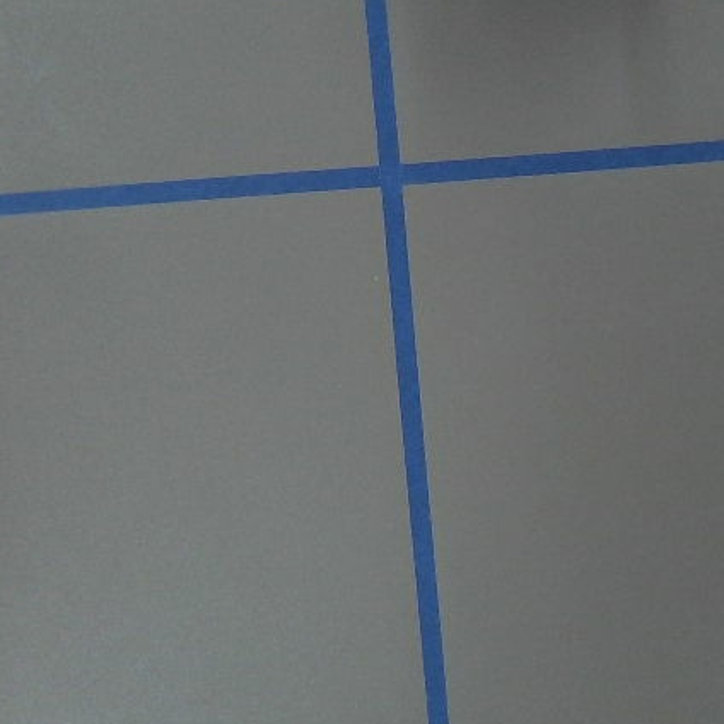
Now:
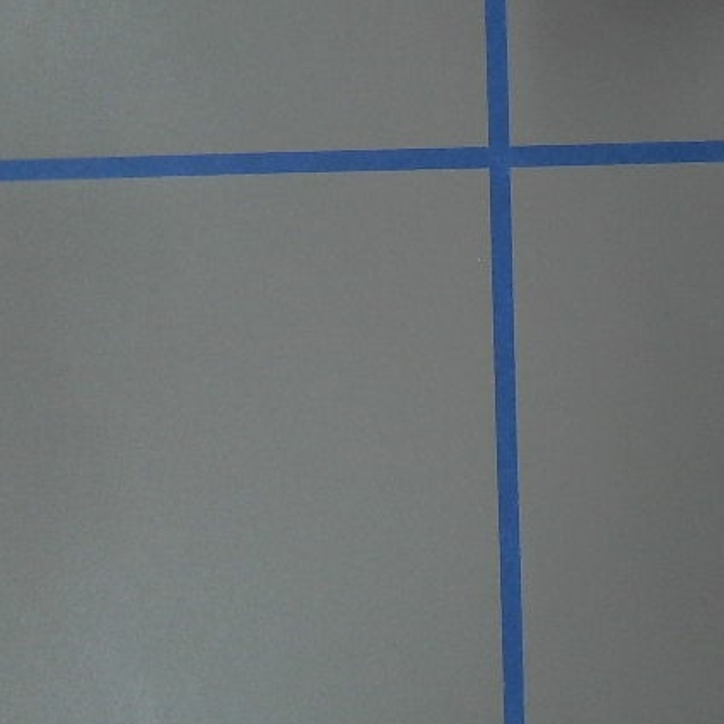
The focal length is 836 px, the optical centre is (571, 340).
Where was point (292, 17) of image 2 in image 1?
[174, 47]
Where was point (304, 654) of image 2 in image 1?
[225, 680]
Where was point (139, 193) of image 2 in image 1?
[27, 231]
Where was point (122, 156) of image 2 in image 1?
[7, 194]
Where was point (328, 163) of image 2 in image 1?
[219, 190]
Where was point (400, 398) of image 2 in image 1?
[305, 419]
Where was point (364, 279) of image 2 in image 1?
[262, 303]
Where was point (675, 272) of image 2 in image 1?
[570, 279]
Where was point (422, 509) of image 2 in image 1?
[334, 528]
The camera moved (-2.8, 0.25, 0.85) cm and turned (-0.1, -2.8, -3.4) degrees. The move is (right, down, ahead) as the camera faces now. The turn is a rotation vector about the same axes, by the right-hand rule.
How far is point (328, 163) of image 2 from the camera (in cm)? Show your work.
In image 1: (219, 190)
Lens distortion: small
Corrected for the turn = (219, 190) rotated by (0.1, 2.8, 3.4) degrees = (275, 172)
Disparity in x = 275 - 328 = -53 px
Pixels from centre = 275 - 571 = -296 px
Depth = (focal length · move right - pixels from centre · move ahead) / disparity = (836 · (-2.8) - (-296) · 0.85) / (-53) = (-2340.8 - (-251.6)) / (-53) = -2089.2 / (-53) = 39.4 cm
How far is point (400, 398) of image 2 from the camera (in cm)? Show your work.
In image 1: (305, 419)
Lens distortion: small
Corrected for the turn = (305, 419) rotated by (0.1, 2.8, 3.4) degrees = (345, 402)
Disparity in x = 345 - 400 = -55 px
Pixels from centre = 345 - 571 = -226 px
Depth = (focal length · move right - pixels from centre · move ahead) / disparity = (836 · (-2.8) - (-226) · 0.85) / (-55) = (-2340.8 - (-192.1)) / (-55) = -2148.7 / (-55) = 39.1 cm
